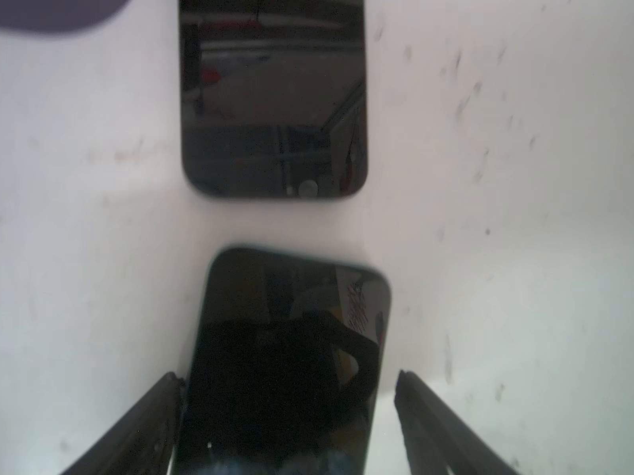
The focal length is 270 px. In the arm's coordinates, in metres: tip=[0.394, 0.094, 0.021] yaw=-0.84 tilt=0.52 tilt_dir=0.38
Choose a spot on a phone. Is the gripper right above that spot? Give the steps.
Phone: pixel (283, 349)
Going straight down, the gripper lands at: (287, 381)
Gap right in the image ≈ -0.001 m
Gap up in the image ≈ 0.011 m
Image right, in the arm's axes = (cos(yaw), sin(yaw)) = (cos(-0.84), sin(-0.84)) = (0.667, -0.745)
Image up, in the arm's axes = (-sin(yaw), cos(yaw)) = (0.745, 0.667)
Move = gap right · image right + gap up · image up = -0.001 · (0.667, -0.745) + 0.011 · (0.745, 0.667) = (0.008, 0.008) m
Target = tip + move = (0.394, 0.094) + (0.008, 0.008) = (0.402, 0.102) m
Distance to move = √(0.008² + 0.008²) = 0.011 m
Lined up (within 0.02 m)? 0.011 < 0.02, so yes
